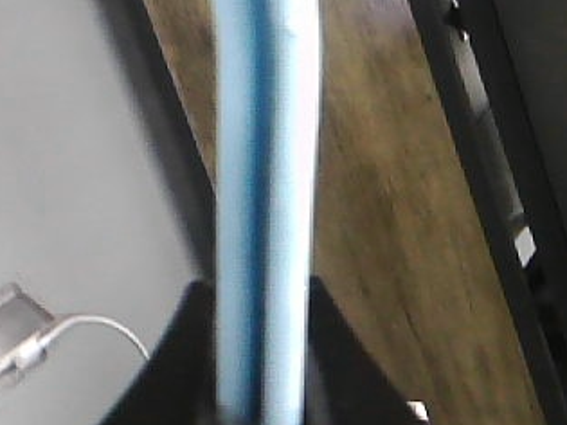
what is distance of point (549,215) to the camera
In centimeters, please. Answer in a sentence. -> The camera is separated from point (549,215) by 105 cm.
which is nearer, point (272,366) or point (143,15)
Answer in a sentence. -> Between point (143,15) and point (272,366), the nearer to the camera turns out to be point (272,366).
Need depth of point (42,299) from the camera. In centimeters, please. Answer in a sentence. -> Seen from the camera, point (42,299) lies at a depth of 123 cm.
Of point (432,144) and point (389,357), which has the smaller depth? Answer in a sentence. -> Point (432,144) and point (389,357) differ in depth, and the closer of them is point (432,144).
